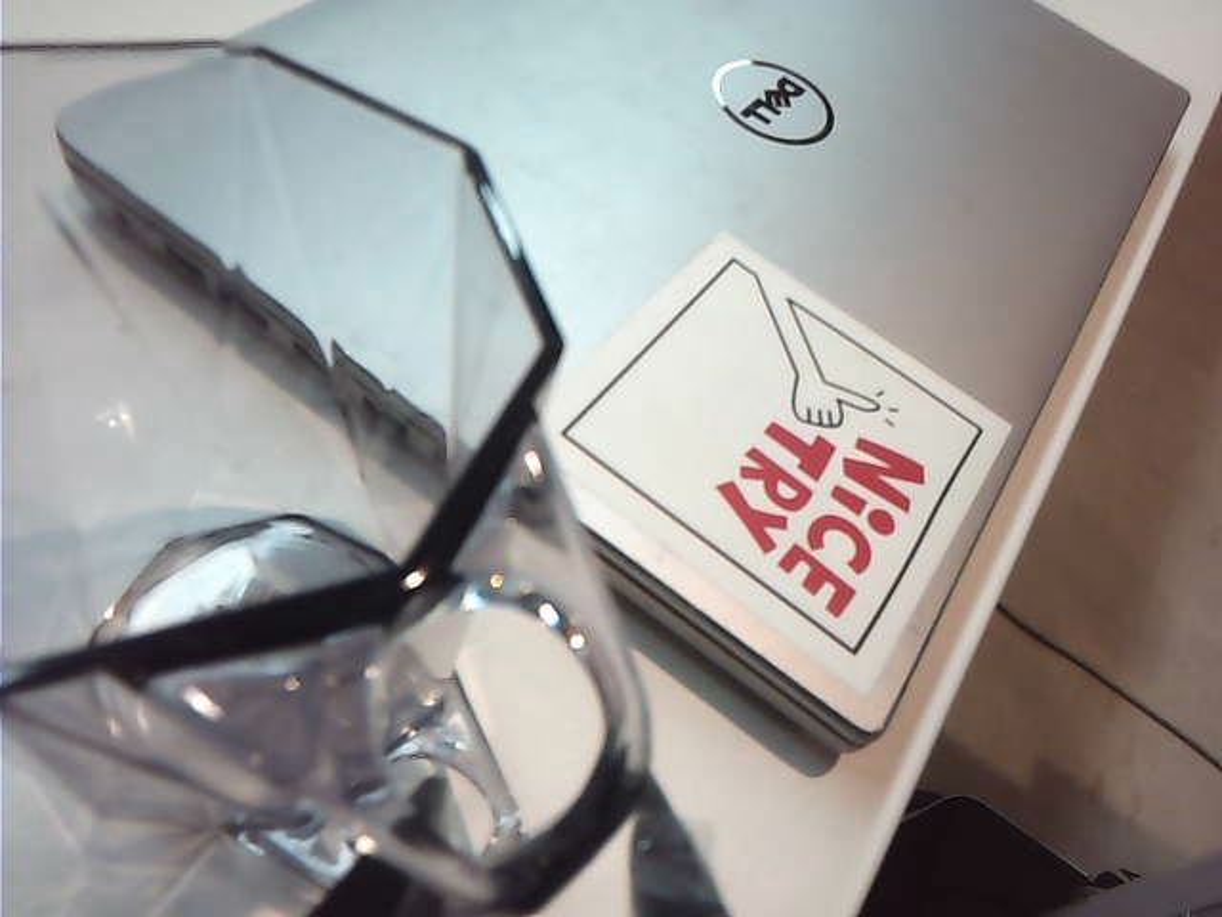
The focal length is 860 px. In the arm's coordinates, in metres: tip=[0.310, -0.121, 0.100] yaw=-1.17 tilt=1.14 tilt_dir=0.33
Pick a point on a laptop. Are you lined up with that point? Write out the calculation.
Laptop: at (804, 247)
Where the gripper would land if it went straight down: (511, 895)
Offset right in the image ≈ 0.065 m
Offset up in the image ≈ 0.164 m
Image right, in the arm's axes = (cos(yaw), sin(yaw)) = (cos(-1.17), sin(-1.17)) = (0.390, -0.921)
Image up, in the arm's axes = (-sin(yaw), cos(yaw)) = (0.921, 0.390)
Move = offset right × image right + offset up × image up = 0.065 × (0.390, -0.921) + 0.164 × (0.921, 0.390) = (0.176, 0.004) m
Goal = tip + move = (0.310, -0.121) + (0.176, 0.004) = (0.486, -0.117) m
Distance to move = √(0.176² + 0.004²) = 0.176 m
Lined up (within 0.02 m)? 0.176 ≥ 0.02, so no
